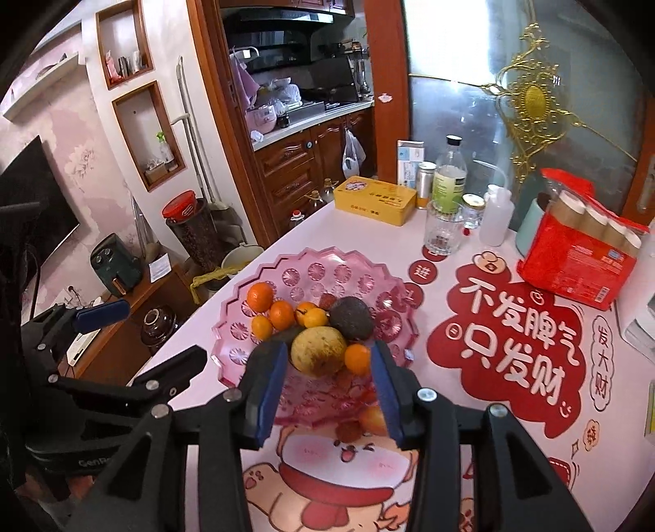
Checking: how far is point column 284, row 92 from my camera right now in inches? Tell me briefly.
47.8 in from the camera.
Checking: how far is point column 294, row 385 from my camera right now in inches? Tell me briefly.
12.3 in from the camera.
Checking: how far is point column 267, row 492 from my camera right now in inches? Tell me briefly.
8.9 in from the camera.
Checking: how far is point column 391, row 386 from my camera right now in inches? Tell me briefly.
3.4 in from the camera.
